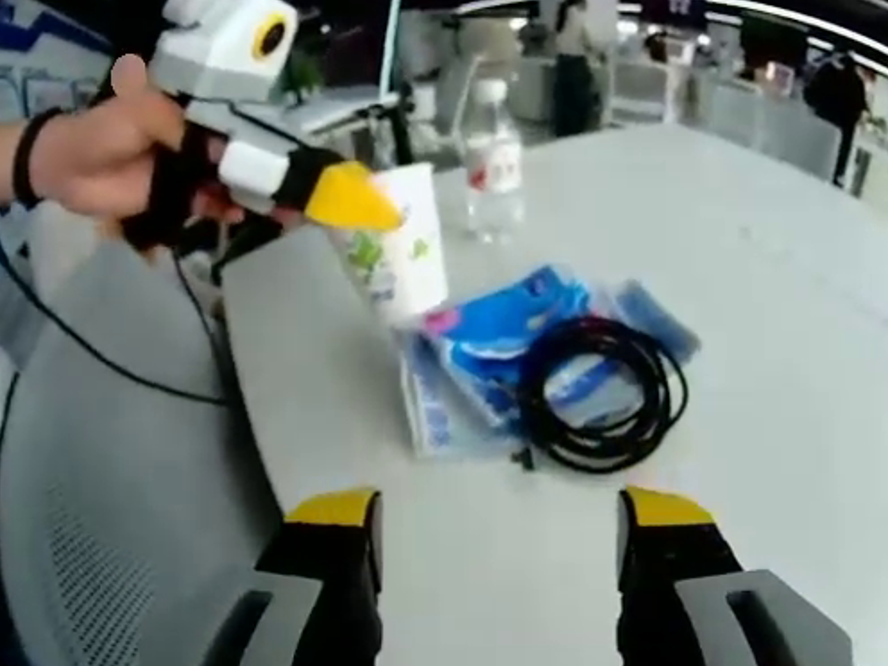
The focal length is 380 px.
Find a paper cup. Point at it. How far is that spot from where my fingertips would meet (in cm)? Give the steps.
Where the fingertips would meet: pixel (519, 477), depth: about 12.8 cm
Paper cup: pixel (394, 269), depth: about 19.7 cm
Forward = object depth - fingertip depth = 19.7 - 12.8 = 6.9 cm
Right of the fingertips: about -6.1 cm
Down from the fingertips: about -8.4 cm
Total distance = sqrt(forward^2 + right^2 + down^2) = sqrt(6.9^2 + (-6.1)^2 + (-8.4)^2) = 12.5 cm
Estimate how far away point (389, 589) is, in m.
0.159
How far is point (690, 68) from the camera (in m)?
2.319
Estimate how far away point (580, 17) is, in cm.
248.8
